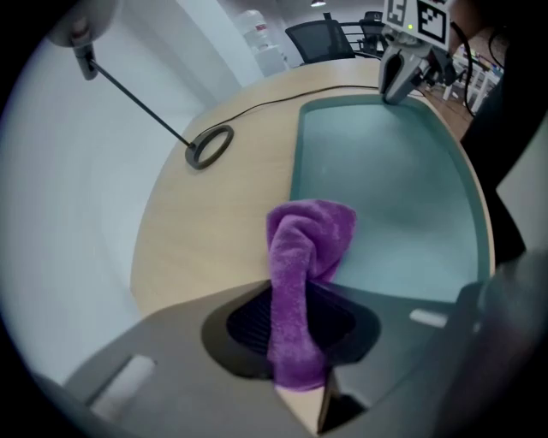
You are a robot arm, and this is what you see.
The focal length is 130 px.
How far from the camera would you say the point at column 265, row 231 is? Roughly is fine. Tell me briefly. Estimated at 16 cm.
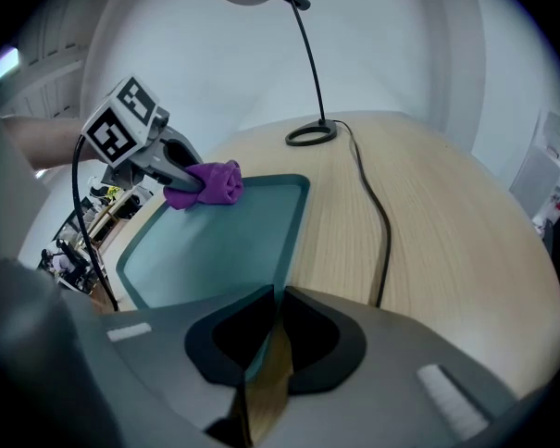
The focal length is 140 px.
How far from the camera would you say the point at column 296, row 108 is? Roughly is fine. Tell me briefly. Estimated at 60 cm.
